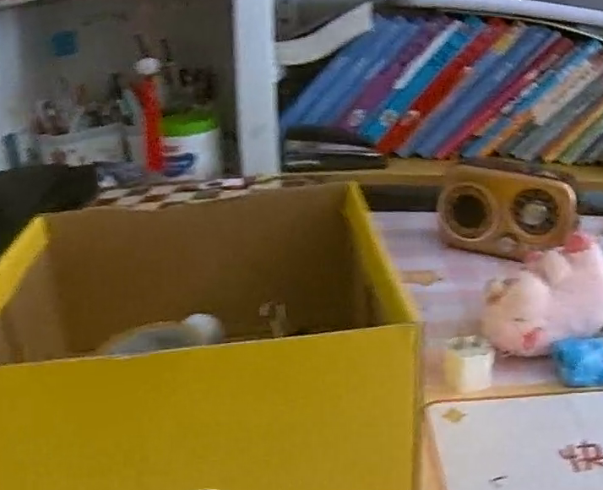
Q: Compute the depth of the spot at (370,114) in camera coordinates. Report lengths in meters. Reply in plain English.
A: It's about 0.799 metres away.
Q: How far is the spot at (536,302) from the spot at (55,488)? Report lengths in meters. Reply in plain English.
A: It comes to 0.324 metres.
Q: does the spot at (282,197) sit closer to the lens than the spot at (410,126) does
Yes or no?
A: Yes.
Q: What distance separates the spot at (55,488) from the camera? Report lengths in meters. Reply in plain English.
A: Estimated at 0.276 metres.
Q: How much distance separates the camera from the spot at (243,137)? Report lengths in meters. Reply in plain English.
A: Depth: 0.734 metres.
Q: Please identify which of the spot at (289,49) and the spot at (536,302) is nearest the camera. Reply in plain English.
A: Should be the spot at (536,302).
